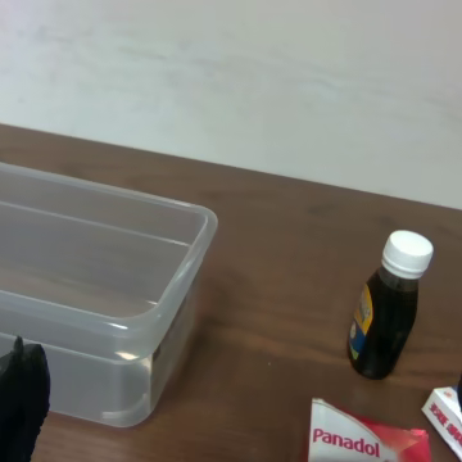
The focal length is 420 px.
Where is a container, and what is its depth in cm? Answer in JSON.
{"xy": [1, 250], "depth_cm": 35.1}
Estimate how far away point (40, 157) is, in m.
0.583
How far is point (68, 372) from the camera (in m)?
0.229
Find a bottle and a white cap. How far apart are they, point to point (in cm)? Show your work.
Bottle: pixel (386, 309), depth ≈ 28.7 cm
White cap: pixel (408, 249), depth ≈ 27.0 cm
Offset across the image ≈ 4.3 cm
Depth offset = 28.7 - 27.0 = 1.7 cm
Distance = √(offset across the image² + depth offset²) = √(4.3² + 1.7²) = 4.6 cm
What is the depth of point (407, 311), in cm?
28.7
